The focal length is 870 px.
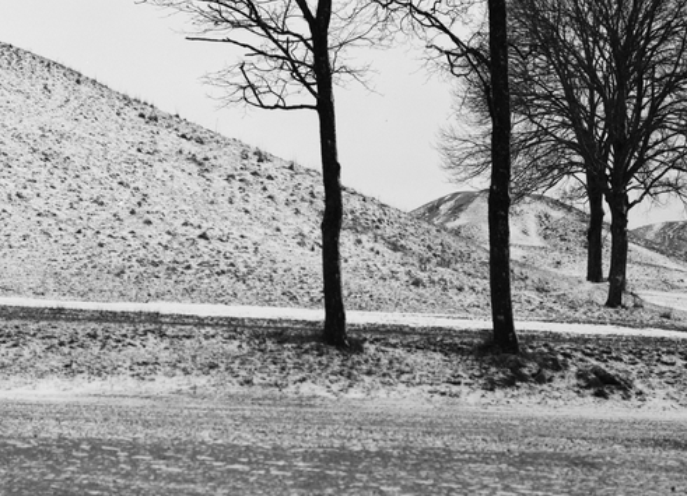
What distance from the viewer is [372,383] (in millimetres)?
11659

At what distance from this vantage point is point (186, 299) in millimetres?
20245

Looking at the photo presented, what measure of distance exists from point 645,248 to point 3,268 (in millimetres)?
36119

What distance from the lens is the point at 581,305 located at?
25587mm

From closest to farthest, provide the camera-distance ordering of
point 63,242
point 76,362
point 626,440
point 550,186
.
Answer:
point 626,440
point 76,362
point 63,242
point 550,186

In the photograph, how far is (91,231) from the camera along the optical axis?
26.5 metres

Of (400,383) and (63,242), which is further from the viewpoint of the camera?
(63,242)

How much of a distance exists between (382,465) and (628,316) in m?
19.3

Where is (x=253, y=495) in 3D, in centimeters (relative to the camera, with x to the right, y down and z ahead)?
(-55, 148, 523)

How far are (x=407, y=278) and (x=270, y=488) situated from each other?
67.4ft

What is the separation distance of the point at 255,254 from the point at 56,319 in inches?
481

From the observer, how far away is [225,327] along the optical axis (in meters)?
14.2

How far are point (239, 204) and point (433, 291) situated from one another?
28.9 ft

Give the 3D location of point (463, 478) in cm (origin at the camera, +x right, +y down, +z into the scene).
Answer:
(78, 154, 603)

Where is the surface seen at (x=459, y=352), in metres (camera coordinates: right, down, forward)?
(1.66, 1.54, 13.22)

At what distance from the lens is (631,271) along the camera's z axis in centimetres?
3913

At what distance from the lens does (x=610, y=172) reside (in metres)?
28.5

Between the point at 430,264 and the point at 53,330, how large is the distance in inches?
675

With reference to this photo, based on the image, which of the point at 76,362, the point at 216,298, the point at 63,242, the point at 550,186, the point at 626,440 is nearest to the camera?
the point at 626,440

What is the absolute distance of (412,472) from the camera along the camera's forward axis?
612 cm

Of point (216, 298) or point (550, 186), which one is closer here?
point (216, 298)

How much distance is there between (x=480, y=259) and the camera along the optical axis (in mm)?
31297

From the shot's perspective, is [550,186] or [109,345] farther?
[550,186]
